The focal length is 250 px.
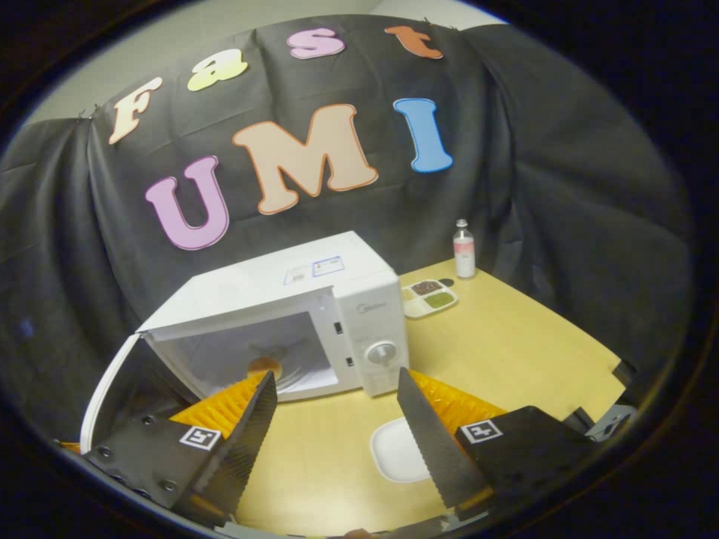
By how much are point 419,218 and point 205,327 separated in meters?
0.699

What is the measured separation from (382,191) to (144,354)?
0.743 metres

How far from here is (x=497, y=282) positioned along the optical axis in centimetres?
63.3

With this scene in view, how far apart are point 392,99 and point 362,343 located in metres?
0.780

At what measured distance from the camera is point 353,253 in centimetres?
40.6

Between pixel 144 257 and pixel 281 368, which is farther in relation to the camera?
pixel 144 257

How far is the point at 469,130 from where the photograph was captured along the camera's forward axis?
652mm

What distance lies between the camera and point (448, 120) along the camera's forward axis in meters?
0.635

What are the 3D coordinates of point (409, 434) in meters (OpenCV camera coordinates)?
(0.090, 0.297, 0.291)

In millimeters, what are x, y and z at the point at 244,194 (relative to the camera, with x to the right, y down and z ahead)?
(-328, -253, 607)

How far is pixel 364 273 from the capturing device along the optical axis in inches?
12.69

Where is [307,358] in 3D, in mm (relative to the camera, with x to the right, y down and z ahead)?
(-104, 210, 454)

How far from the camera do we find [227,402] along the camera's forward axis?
0.286ft

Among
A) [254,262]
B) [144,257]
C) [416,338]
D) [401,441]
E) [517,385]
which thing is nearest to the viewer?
[401,441]

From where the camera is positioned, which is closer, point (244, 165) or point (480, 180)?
point (244, 165)

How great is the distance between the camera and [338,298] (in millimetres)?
287

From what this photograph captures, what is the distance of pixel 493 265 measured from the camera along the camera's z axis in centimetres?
91.7

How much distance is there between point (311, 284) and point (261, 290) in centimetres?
8.2

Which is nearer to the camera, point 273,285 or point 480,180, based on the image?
point 273,285

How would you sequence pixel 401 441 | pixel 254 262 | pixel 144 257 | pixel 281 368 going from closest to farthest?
pixel 401 441 < pixel 281 368 < pixel 254 262 < pixel 144 257

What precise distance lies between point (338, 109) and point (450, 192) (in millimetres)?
471

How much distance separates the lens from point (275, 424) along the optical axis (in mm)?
341

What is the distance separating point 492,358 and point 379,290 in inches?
12.65
